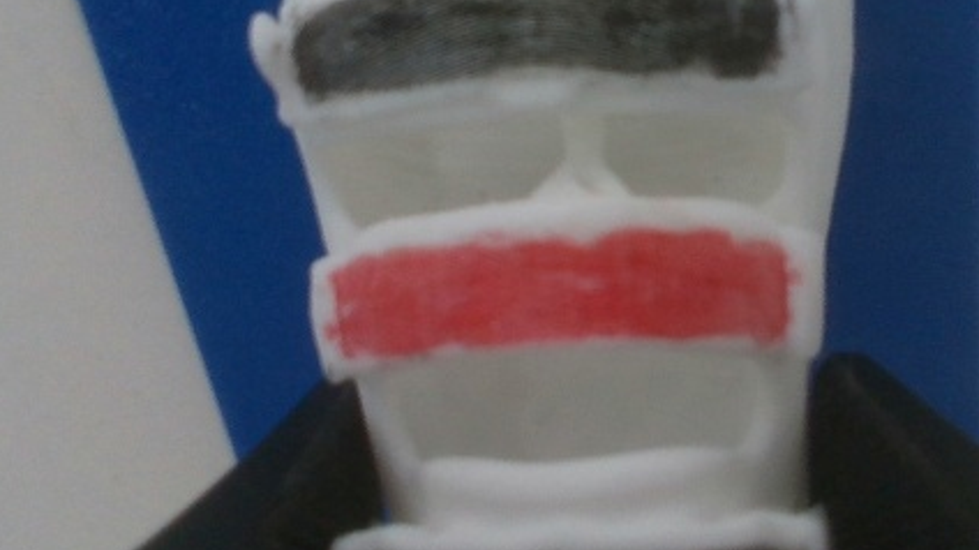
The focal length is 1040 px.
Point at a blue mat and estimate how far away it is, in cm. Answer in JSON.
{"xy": [185, 47], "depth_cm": 13.8}
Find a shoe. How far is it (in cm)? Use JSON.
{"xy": [557, 186], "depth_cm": 7.9}
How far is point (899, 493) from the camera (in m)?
0.094
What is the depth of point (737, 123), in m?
0.080
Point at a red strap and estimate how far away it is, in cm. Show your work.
Location: (557, 294)
Opposite edges: (334, 302), (795, 279)
Apparent size = sqrt((795 - 334)^2 + (302 - 279)^2) = 462 px
True size: about 3.6 cm
Depth = focal length * true size / apparent size = 1040 * 3.6 / 462 = 8.1 cm
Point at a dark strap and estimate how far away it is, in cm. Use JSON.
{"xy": [541, 35], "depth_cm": 7.6}
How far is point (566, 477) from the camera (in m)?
0.080
